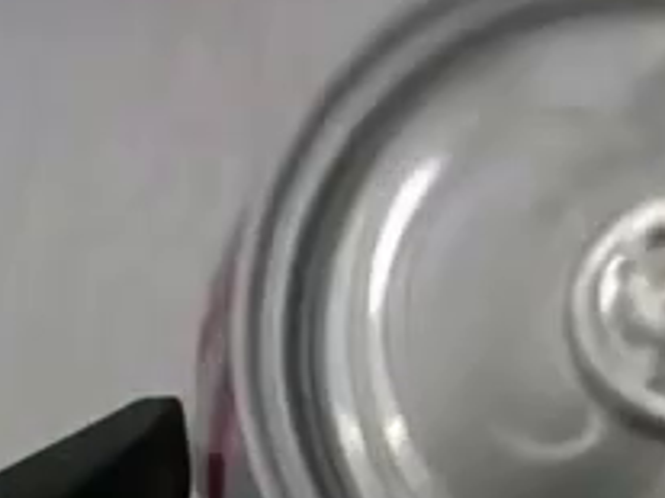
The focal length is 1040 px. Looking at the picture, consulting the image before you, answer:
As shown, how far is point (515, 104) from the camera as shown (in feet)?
0.218

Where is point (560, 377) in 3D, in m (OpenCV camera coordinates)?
(0.013, 0.007, 0.059)

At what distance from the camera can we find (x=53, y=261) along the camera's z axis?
7.84 inches

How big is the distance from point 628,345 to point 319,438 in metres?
0.019

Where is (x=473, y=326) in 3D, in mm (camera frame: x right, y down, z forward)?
(9, 5, 61)

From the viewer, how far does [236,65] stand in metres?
0.210

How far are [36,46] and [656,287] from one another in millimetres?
179

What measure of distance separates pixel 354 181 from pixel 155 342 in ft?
0.431

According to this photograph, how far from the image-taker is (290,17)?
213mm

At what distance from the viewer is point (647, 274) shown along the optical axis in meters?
0.059

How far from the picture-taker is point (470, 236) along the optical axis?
0.063m

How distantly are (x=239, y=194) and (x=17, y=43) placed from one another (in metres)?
0.056

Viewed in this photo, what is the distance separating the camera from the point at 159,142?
206 millimetres

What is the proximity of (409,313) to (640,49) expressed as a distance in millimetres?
23

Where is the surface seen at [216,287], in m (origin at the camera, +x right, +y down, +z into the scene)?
(-0.020, 0.007, 0.193)

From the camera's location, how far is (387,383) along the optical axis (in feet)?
0.201

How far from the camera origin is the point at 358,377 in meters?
0.062
